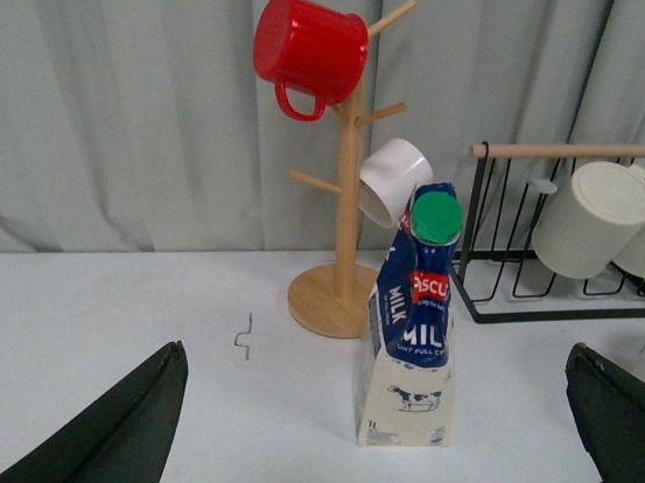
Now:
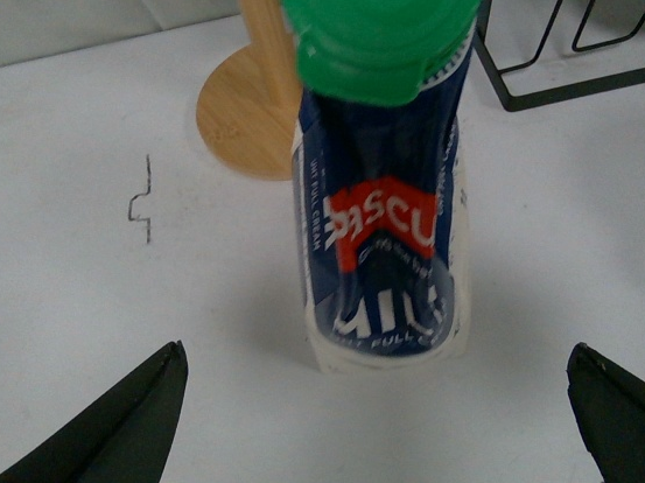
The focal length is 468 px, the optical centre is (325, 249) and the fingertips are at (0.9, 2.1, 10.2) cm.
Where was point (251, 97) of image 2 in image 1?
[323, 291]
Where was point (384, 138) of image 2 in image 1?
[432, 257]
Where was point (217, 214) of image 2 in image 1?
[294, 350]
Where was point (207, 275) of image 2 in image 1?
[284, 382]
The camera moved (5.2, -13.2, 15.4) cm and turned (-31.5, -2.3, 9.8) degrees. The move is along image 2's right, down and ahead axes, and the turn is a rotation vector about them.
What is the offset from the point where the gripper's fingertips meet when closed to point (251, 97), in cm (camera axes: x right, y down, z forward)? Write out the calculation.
Same point in image 1: (323, 291)
Lens distortion: small
Corrected for the turn = (323, 291) rotated by (31.5, 2.3, -9.8) degrees = (327, 16)
Disparity in y = 16 − 97 = -81 px
Pixels from centre = 16 − 249 = -233 px
Depth = (focal length × move down − pixels from centre × move ahead) ÷ disparity = (468 × (-13.2) − (-233) × 15.4) ÷ (-81) = (-6177.6 − (-3588.2)) ÷ (-81) = -2589.4 ÷ (-81) = 32.0 cm
Right of the camera = (x − centre x) × depth ÷ focal length = (251 − 325) × 32.0 ÷ 468 = -5.1 cm
Down from the camera = (y − centre y) × depth ÷ focal length = (97 − 249) × 32.0 ÷ 468 = -10.4 cm
Offset = (right, down, depth) − fingertips = (-5.1, -10.4, 32.0) − (0.9, 2.1, 10.2) = (-6.0, -12.5, 21.8) cm
Between the fingers? no
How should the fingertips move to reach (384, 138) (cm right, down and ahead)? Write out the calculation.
Same point in image 1: (432, 257)
Lens distortion: small
Corrected for the turn = (432, 257) rotated by (31.5, 2.3, -9.8) degrees = (447, -53)
Disparity in y = -53 − 138 = -191 px
Pixels from centre = -53 − 249 = -302 px
Depth = (focal length × move down − pixels from centre × move ahead) ÷ disparity = (468 × (-13.2) − (-302) × 15.4) ÷ (-191) = (-6177.6 − (-4650.8)) ÷ (-191) = -1526.8 ÷ (-191) = 8.0 cm
Right of the camera = (x − centre x) × depth ÷ focal length = (384 − 325) × 8.0 ÷ 468 = 1.0 cm
Down from the camera = (y − centre y) × depth ÷ focal length = (138 − 249) × 8.0 ÷ 468 = -1.9 cm
Offset = (right, down, depth) − fingertips = (1.0, -1.9, 8.0) − (0.9, 2.1, 10.2) = (0.1, -4.0, -2.2) cm
Between the fingers? no
